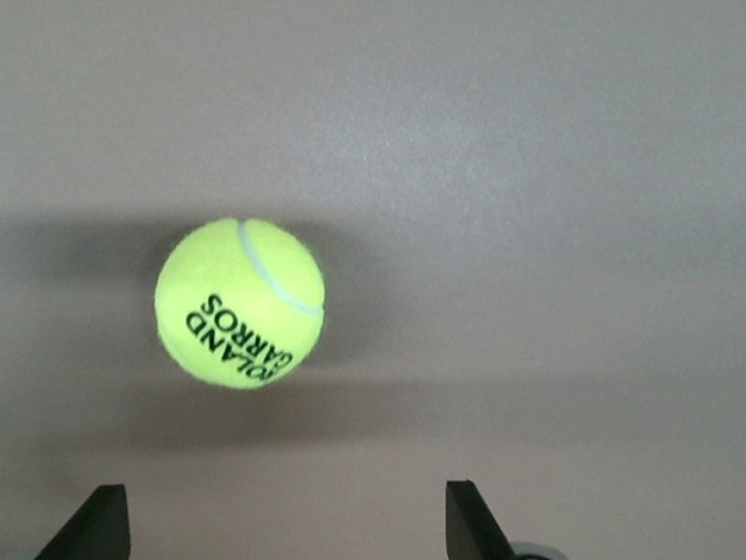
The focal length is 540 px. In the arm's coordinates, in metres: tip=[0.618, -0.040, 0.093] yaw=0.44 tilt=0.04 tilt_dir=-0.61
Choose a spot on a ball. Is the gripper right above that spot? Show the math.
Ball: at (240, 305)
Spot straight below the gripper: (295, 390)
Error right in the image ≈ -0.018 m
Error up in the image ≈ 0.051 m
Image right, in the arm's axes = (cos(yaw), sin(yaw)) = (cos(0.44), sin(0.44)) = (0.905, 0.426)
Image up, in the arm's axes = (-sin(yaw), cos(yaw)) = (-0.426, 0.905)
Move = error right × image right + error up × image up = -0.018 × (0.905, 0.426) + 0.051 × (-0.426, 0.905) = (-0.038, 0.038) m
Target = tip + move = (0.618, -0.040) + (-0.038, 0.038) = (0.580, -0.002) m
Length of the move = √((-0.038)² + 0.038²) = 0.054 m
Lined up (within 0.02 m)? 0.054 ≥ 0.02, so no
